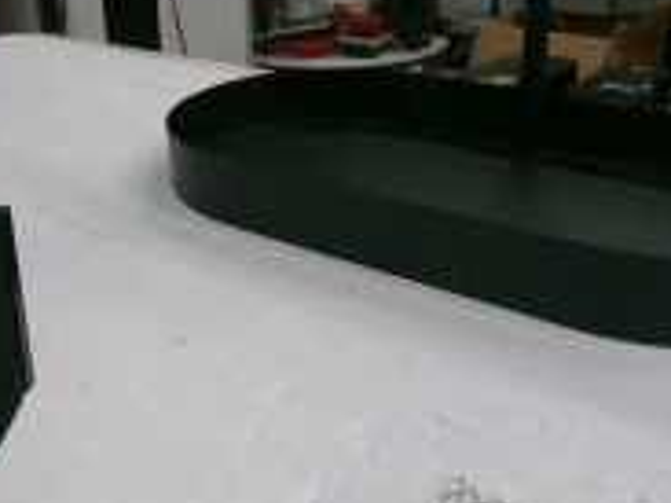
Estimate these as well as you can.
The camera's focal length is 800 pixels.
[request] Measure how much further back the spot at (665, 119) is relative to the spot at (522, 258). Report lengths in centimetres.
[reply] 10.7
[request] Is the spot at (141, 479) more distant from the camera than 33 centimeters?
[reply] No.
[request] Is the spot at (482, 240) out past 20 centimeters from the camera?
[reply] Yes.
